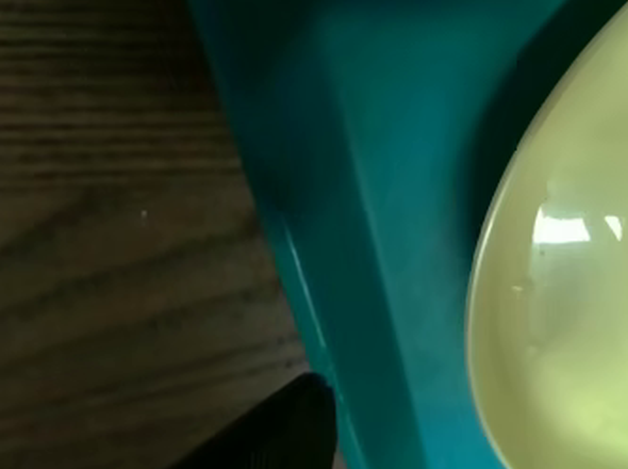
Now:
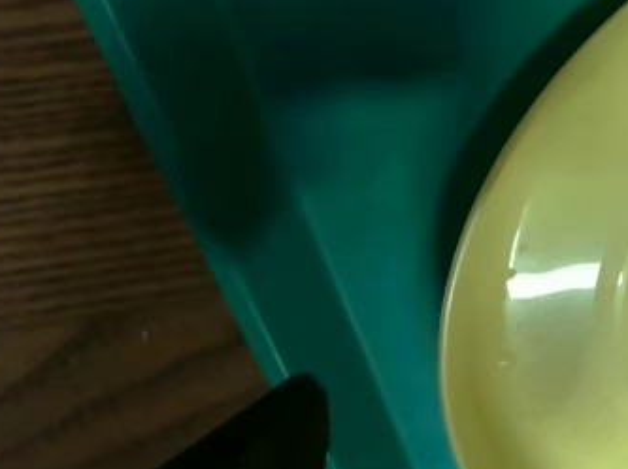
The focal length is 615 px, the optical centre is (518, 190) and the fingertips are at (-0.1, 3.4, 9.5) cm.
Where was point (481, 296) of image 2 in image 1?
[511, 239]
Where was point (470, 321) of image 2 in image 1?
[498, 257]
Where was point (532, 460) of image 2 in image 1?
[532, 388]
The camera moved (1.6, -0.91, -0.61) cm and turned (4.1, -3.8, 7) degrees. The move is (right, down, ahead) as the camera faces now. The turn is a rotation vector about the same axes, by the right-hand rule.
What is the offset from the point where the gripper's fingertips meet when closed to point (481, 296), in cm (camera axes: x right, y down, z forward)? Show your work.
Same point in image 1: (511, 239)
Lens distortion: small
Corrected for the turn = (511, 239) rotated by (-4.1, 3.8, -7) degrees = (561, 282)
Parallax in x = 561 - 481 = 80 px
Pixels from centre = 561 - 518 = 43 px
Depth = (focal length * move right - pixels from centre * move ahead) / parallax = (615 * 1.6 - 43 * (-0.61)) / 80 = (984 - (-26.23)) / 80 = 1010.23 / 80 = 12.6 cm
Right of the camera = (x - centre x) * depth / focal length = (481 - 518) * 12.6 / 615 = -0.8 cm
Down from the camera = (y - centre y) * depth / focal length = (296 - 190) * 12.6 / 615 = 2.2 cm
From the fingertips = (right, down, depth) - fingertips = (-0.8, 2.2, 12.6) - (-0.1, 3.4, 9.5) = (-0.7, -1.2, 3.1) cm
Would the fingertips close on that exact spot? no
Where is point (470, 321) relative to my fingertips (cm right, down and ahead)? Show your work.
Same point in image 1: (498, 257)
Lens distortion: small
Corrected for the turn = (498, 257) rotated by (-4.1, 3.8, -7) degrees = (550, 301)
Parallax in x = 550 - 470 = 80 px
Pixels from centre = 550 - 518 = 32 px
Depth = (focal length * move right - pixels from centre * move ahead) / parallax = (615 * 1.6 - 32 * (-0.61)) / 80 = (984 - (-19.52)) / 80 = 1003.52 / 80 = 12.5 cm
Right of the camera = (x - centre x) * depth / focal length = (470 - 518) * 12.5 / 615 = -1.0 cm
Down from the camera = (y - centre y) * depth / focal length = (321 - 190) * 12.5 / 615 = 2.7 cm
From the fingertips = (right, down, depth) - fingertips = (-1.0, 2.7, 12.5) - (-0.1, 3.4, 9.5) = (-0.9, -0.7, 3.0) cm
Would the fingertips close on that exact spot? no
